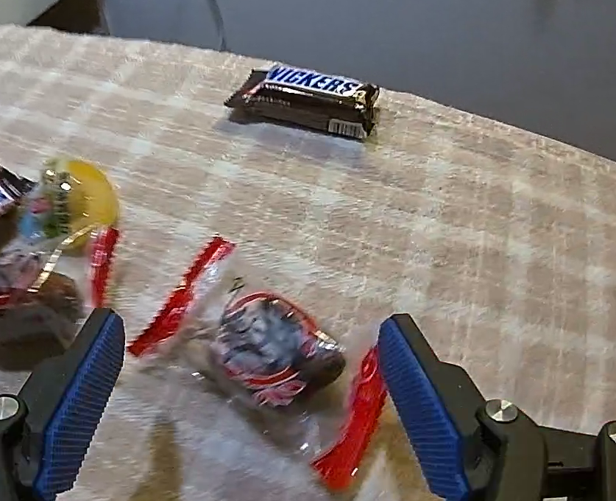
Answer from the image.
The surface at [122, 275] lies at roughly 17.9cm from the camera.
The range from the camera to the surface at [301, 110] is 22.4cm.
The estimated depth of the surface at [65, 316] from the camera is 14.8cm.
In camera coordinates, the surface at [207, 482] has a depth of 13.9cm.
